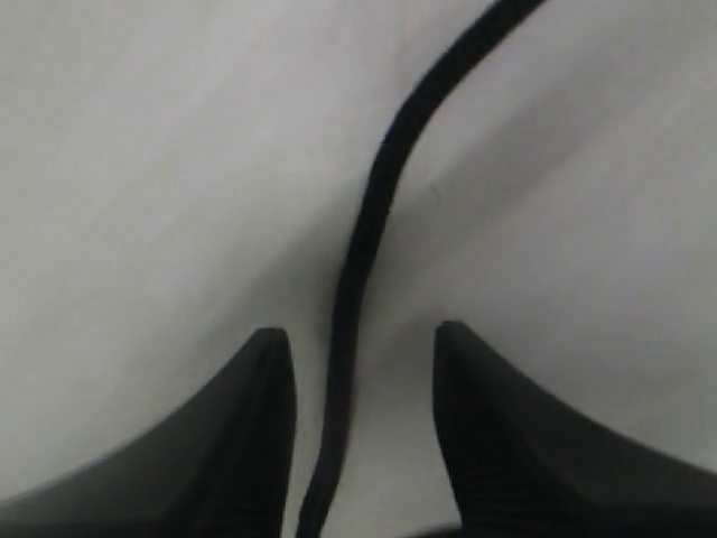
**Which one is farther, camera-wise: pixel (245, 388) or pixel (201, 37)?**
pixel (201, 37)

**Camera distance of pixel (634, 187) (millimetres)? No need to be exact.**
approx. 120 mm

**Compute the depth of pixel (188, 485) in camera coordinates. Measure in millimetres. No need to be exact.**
approx. 61 mm

